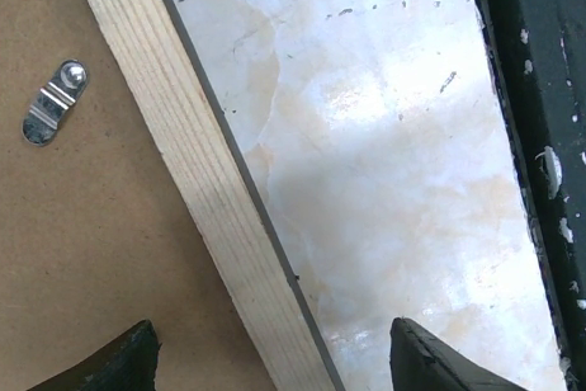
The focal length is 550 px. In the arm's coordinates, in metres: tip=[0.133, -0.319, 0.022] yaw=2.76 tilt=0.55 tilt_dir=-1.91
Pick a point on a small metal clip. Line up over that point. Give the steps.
Small metal clip: at (57, 97)
Going straight down, the gripper lands at: (274, 333)
Error right in the picture ≈ -0.053 m
Error up in the picture ≈ 0.062 m
Picture right, in the arm's axes = (cos(yaw), sin(yaw)) = (cos(2.76), sin(2.76)) = (-0.928, 0.372)
Picture up, in the arm's axes = (-sin(yaw), cos(yaw)) = (-0.372, -0.928)
Move = error right × picture right + error up × picture up = -0.053 × (-0.928, 0.372) + 0.062 × (-0.372, -0.928) = (0.026, -0.077) m
Goal = tip + move = (0.133, -0.319) + (0.026, -0.077) = (0.159, -0.396) m
Length of the move = √(0.026² + (-0.077)²) = 0.081 m
Lined up to begin with (within 0.02 m)? 0.081 ≥ 0.02, so no
